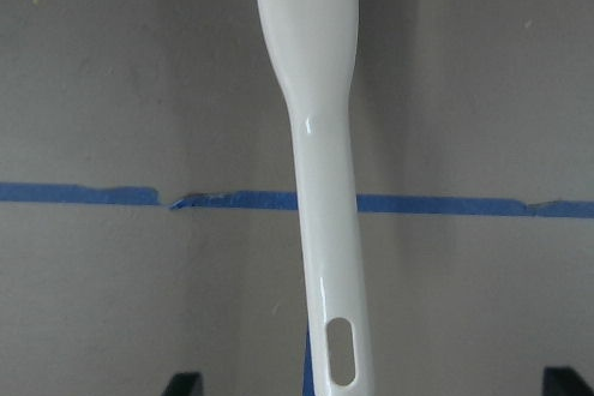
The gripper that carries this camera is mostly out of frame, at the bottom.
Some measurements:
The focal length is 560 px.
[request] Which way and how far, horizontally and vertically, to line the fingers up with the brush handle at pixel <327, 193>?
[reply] 0.5 inches left; 1.8 inches up
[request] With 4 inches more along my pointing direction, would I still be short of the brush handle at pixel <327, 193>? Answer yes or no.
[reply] no
